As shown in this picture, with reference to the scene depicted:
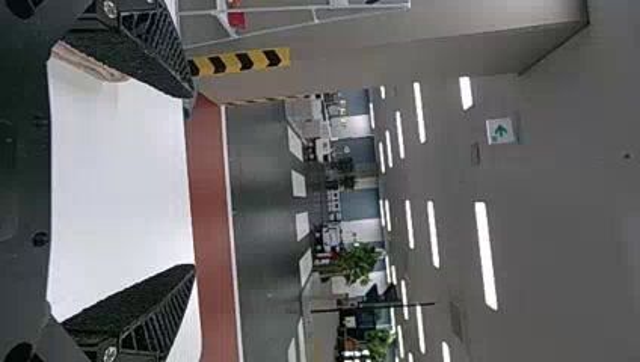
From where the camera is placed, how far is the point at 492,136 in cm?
295.7

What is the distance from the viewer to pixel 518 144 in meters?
3.002

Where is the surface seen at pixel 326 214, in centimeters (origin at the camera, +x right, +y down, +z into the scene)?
(5.8, 112.3, 1042.5)

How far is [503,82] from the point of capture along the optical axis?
3.164m

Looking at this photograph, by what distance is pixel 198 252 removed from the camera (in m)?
2.377

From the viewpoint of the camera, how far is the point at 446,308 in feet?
19.248

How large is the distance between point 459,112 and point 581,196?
2.440 m

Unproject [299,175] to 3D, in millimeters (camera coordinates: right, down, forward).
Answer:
(-634, -96, 8234)

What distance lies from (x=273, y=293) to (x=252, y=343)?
3.778ft

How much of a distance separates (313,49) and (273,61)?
10.96 inches

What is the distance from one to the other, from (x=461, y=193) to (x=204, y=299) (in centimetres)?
368.0

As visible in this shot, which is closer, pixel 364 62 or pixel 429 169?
pixel 364 62

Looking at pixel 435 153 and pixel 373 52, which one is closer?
pixel 373 52

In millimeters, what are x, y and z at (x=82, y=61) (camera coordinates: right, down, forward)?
(-267, -131, 357)

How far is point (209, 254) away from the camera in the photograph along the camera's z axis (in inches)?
100.50

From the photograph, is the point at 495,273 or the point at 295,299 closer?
the point at 495,273

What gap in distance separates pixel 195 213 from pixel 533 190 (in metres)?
2.799

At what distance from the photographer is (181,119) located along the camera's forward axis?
614 millimetres

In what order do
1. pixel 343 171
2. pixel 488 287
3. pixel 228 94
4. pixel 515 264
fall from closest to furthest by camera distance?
1. pixel 228 94
2. pixel 515 264
3. pixel 488 287
4. pixel 343 171

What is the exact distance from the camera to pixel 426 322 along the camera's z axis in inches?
290.81

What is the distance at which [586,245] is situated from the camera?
2.252 metres

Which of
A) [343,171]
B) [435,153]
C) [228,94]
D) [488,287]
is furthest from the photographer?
[343,171]

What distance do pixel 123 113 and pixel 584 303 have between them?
300.5 cm
